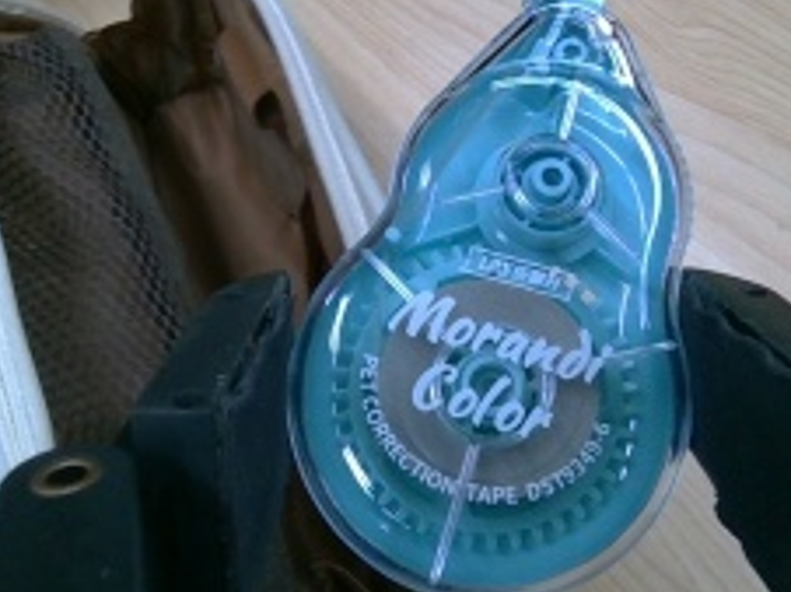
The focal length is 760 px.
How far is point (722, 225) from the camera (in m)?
0.268
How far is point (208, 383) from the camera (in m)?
0.074
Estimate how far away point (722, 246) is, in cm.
26.4
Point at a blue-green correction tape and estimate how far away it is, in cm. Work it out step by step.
Position in the image: (502, 310)
Edge pixels: (338, 267), (681, 262)
Size in pixels = √((681 − 338)² + (267 − 262)²) = 343 px
Real size ≈ 4.2 cm
Distance = focal length × real size ÷ size in pixels = 760 × 4.2 ÷ 343 = 9.3 cm
